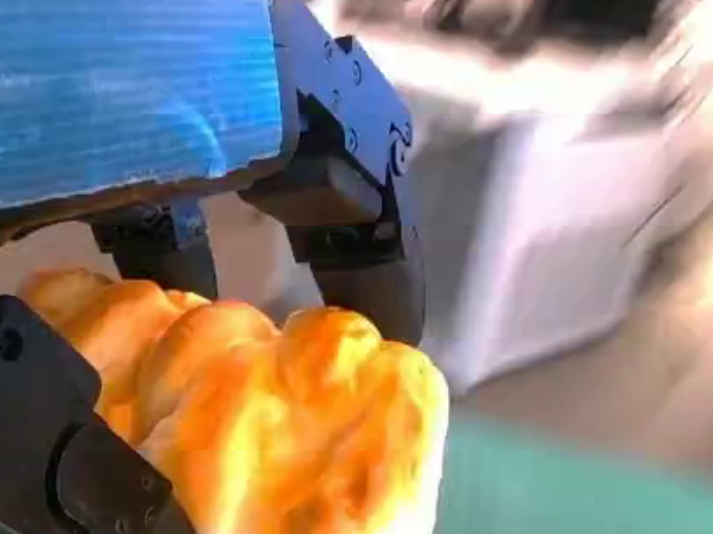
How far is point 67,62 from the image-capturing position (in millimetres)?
58

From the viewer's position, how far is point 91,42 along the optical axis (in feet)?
0.198

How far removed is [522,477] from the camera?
40.2 cm

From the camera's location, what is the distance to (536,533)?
361 millimetres

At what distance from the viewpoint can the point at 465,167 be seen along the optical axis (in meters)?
1.201

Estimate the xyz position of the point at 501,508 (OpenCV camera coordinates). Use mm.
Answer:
(77, 129, 373)

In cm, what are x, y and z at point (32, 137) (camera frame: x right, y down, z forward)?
(-2.8, -1.1, 5.6)

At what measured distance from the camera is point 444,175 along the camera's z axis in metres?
1.222

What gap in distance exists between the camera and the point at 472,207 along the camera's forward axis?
3.982 feet

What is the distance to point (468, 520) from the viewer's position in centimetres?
35.9

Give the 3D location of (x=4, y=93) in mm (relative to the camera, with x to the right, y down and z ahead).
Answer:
(-29, -14, 54)

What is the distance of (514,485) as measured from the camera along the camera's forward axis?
39.3 cm
